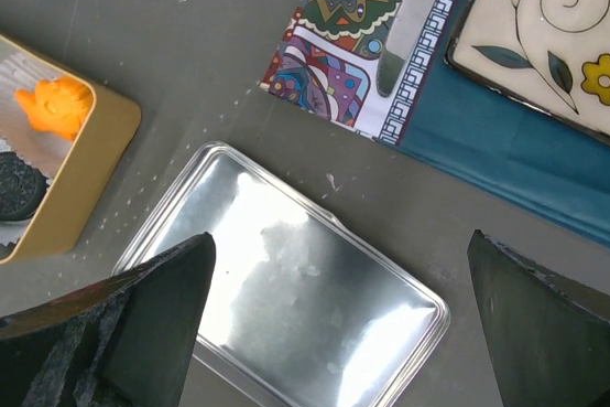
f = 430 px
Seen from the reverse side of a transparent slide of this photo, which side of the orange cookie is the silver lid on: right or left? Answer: left
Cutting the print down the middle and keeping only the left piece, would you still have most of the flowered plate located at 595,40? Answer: no
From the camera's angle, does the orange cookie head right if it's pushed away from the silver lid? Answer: no
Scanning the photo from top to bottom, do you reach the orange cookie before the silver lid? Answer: yes
